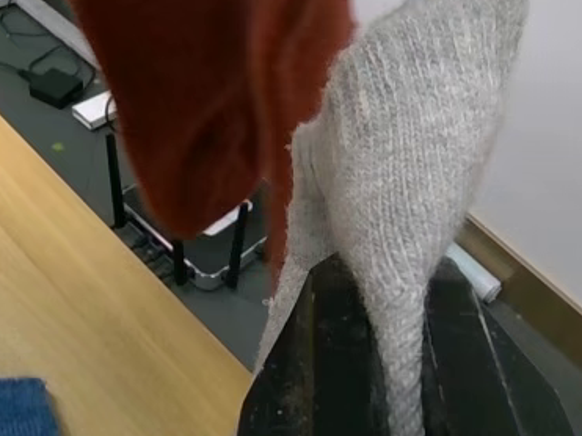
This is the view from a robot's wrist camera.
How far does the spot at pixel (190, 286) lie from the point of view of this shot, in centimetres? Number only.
104.1
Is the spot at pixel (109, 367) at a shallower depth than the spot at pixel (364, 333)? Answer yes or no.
no
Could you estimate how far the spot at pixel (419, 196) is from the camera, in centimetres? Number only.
7.4
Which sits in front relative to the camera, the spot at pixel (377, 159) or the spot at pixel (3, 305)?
spot at pixel (377, 159)
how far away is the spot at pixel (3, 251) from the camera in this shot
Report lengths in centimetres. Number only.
26.7
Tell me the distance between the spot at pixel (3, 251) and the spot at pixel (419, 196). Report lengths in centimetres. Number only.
23.8
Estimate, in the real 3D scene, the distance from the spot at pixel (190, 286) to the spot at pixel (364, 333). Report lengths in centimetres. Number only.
99.4
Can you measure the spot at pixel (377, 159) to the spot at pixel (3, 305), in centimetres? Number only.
22.0
